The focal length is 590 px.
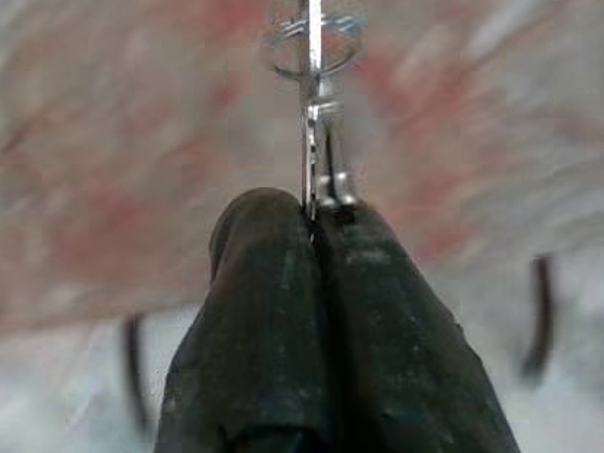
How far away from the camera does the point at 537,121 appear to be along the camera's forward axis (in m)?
0.367

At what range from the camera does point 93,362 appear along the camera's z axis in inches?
30.42

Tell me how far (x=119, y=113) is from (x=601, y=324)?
76.2 centimetres

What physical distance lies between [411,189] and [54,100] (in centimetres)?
24.1

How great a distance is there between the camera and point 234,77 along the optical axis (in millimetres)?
295

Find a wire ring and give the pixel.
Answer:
(311,71)

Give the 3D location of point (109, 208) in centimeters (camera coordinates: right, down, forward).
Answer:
(-12.7, -1.2, 37.3)

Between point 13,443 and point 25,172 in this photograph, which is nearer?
point 25,172

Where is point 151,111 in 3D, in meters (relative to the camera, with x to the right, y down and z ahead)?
(-0.082, -0.063, 0.305)

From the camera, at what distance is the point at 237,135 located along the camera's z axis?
0.333 meters

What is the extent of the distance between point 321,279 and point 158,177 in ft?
0.983

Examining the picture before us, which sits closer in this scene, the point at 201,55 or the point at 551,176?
the point at 201,55

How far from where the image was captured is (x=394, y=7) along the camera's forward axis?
272 millimetres

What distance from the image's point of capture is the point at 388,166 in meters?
0.382

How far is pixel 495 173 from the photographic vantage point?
41.0cm

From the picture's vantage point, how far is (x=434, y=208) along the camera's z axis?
1.434ft

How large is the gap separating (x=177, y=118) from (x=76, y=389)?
0.572 meters

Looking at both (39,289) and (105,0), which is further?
(39,289)
